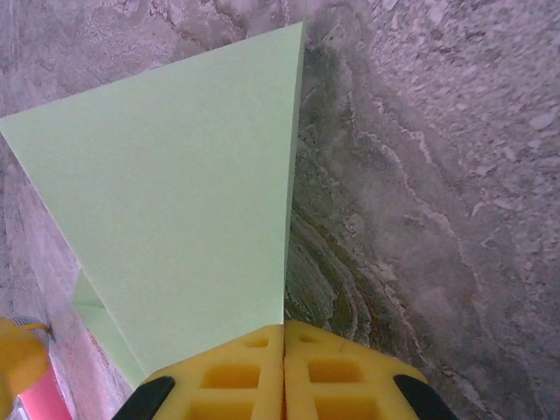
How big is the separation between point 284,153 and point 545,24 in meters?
0.07

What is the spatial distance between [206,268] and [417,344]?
74mm

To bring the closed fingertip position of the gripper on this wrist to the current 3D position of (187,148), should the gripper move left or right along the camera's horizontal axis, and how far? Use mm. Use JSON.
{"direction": "left", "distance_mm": 35}

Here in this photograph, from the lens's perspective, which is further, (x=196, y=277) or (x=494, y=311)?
(x=196, y=277)

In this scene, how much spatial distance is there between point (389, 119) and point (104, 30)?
0.632 ft

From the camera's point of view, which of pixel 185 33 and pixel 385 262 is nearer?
pixel 385 262

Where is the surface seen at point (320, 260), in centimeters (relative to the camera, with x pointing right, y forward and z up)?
(1.2, 10.7, -1.6)

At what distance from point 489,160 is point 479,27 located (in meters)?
0.03

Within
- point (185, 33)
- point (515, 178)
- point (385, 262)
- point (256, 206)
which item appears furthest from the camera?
point (185, 33)

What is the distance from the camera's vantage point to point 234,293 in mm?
120

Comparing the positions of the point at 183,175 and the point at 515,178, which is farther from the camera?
the point at 183,175

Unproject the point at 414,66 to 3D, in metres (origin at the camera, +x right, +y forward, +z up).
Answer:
(0.032, 0.082, 0.035)

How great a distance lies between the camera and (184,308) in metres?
0.13

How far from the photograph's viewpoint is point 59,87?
267 millimetres

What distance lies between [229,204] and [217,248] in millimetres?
17

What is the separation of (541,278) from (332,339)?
4.5 centimetres

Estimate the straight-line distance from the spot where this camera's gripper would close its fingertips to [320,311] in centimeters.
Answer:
2.0

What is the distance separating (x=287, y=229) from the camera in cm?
11.1

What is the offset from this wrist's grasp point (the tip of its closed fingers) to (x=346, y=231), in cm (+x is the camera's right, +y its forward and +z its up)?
(1.8, 0.6, 2.9)

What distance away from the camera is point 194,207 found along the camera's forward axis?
0.12 metres

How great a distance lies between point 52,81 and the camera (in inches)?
10.93

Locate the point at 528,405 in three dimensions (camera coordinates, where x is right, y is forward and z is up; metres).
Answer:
(0.053, 0.073, -0.042)

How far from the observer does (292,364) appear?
0.222 feet

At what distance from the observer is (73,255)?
11.19 inches

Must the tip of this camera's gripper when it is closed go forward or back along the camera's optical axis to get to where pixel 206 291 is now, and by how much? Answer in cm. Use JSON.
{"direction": "forward", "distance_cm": 3.2}

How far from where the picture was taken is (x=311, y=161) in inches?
4.17

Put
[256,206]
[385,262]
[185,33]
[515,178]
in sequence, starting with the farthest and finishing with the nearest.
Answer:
[185,33]
[256,206]
[385,262]
[515,178]
